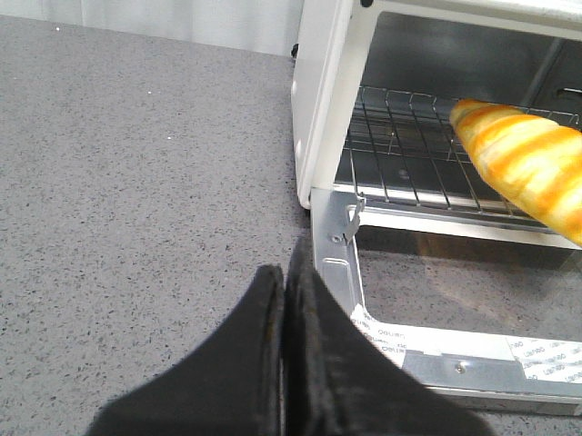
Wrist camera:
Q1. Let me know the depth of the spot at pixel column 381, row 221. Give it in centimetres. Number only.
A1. 34.6

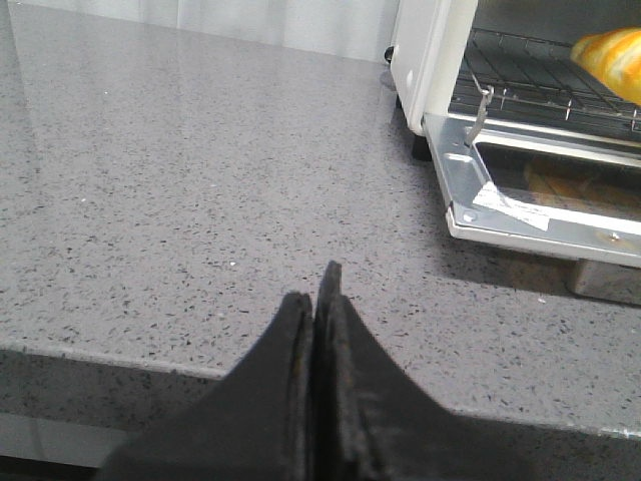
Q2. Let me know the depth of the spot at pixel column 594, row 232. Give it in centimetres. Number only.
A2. 25.2

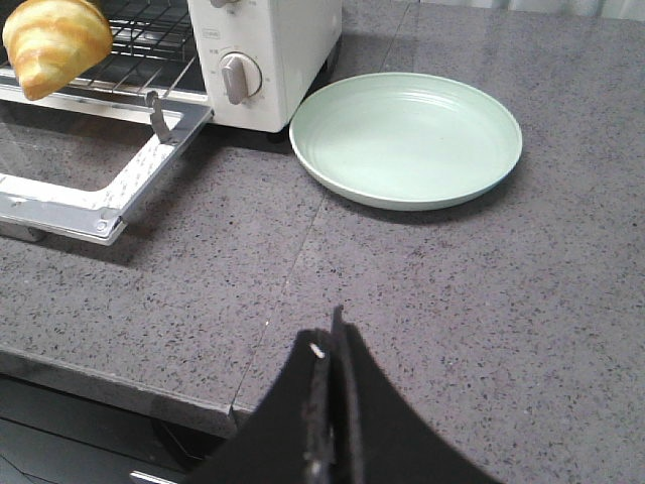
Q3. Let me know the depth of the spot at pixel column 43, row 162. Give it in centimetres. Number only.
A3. 44.7

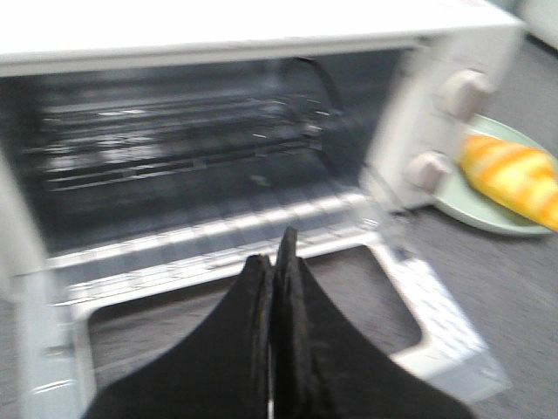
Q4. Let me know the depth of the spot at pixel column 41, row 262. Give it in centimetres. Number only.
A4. 28.2

